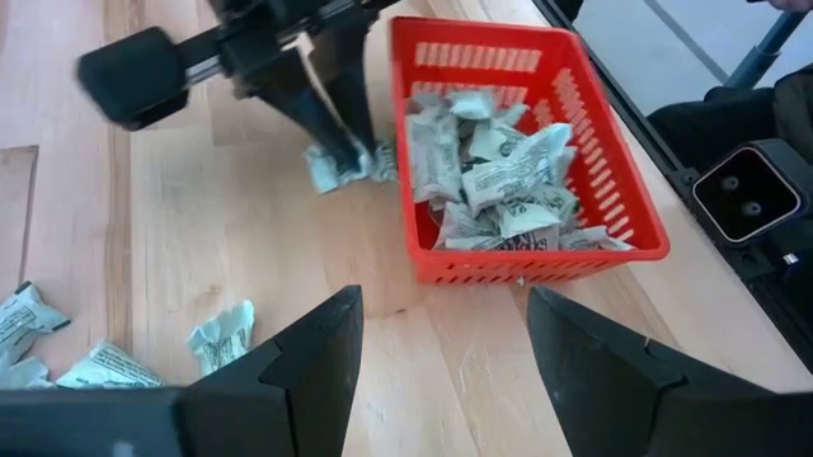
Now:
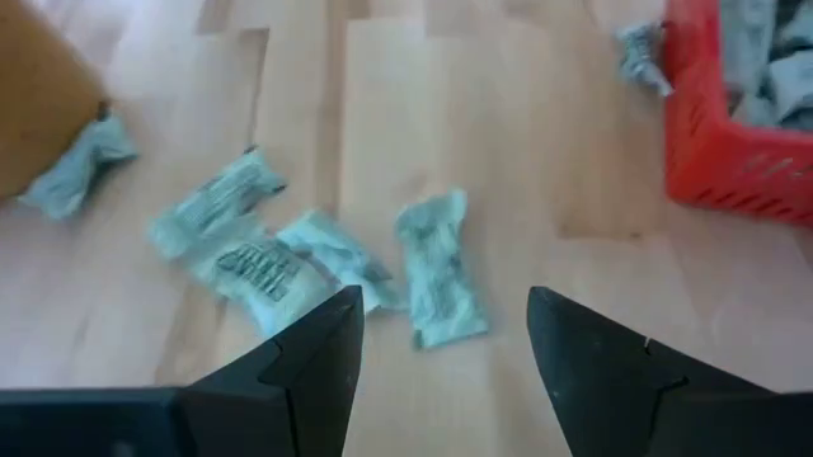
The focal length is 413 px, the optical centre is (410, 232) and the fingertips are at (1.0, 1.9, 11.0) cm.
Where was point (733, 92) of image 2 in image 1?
[441, 199]
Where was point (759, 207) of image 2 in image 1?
[478, 280]
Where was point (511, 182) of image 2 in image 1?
[294, 283]
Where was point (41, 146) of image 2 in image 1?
out of view
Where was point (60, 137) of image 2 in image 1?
out of view
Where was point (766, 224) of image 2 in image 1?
[491, 284]
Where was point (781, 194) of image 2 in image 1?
[483, 274]
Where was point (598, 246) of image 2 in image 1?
[374, 325]
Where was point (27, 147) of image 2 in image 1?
out of view
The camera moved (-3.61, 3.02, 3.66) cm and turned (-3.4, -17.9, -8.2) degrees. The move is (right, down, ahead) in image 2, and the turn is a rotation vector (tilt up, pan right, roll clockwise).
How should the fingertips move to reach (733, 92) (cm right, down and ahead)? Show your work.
In image 1: (441, 199)
Lens distortion: small
Corrected for the turn = (441, 199) rotated by (3.4, 17.9, 8.2) degrees = (586, 185)
Parallax in x = 586 - 733 = -147 px
Pixels from centre = 586 - 410 = 176 px
Depth = (focal length * move right - pixels from centre * move ahead) / parallax = (413 * (-3.61) - 176 * 3.66) / (-147) = (-1490.93 - 644.16) / (-147) = -2135.09 / (-147) = 14.5 cm
Right of the camera ≈ 11.5 cm
Down from the camera ≈ -5.0 cm
Offset = (right, down, depth) - fingertips = (11.5, -5.0, 14.5) - (1.0, 1.9, 11.0) = (10.5, -6.9, 3.5) cm
Between the fingers? no
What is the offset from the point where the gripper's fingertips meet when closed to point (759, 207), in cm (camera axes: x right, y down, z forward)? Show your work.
In image 1: (478, 280)
Lens distortion: small
Corrected for the turn = (478, 280) rotated by (3.4, 17.9, 8.2) degrees = (614, 279)
Parallax in x = 614 - 759 = -145 px
Pixels from centre = 614 - 410 = 204 px
Depth = (focal length * move right - pixels from centre * move ahead) / parallax = (413 * (-3.61) - 204 * 3.66) / (-145) = (-1490.93 - 746.64) / (-145) = -2237.57 / (-145) = 15.4 cm
Right of the camera ≈ 13.2 cm
Down from the camera ≈ -0.9 cm
Offset = (right, down, depth) - fingertips = (13.2, -0.9, 15.4) - (1.0, 1.9, 11.0) = (12.2, -2.8, 4.4) cm
Between the fingers? no
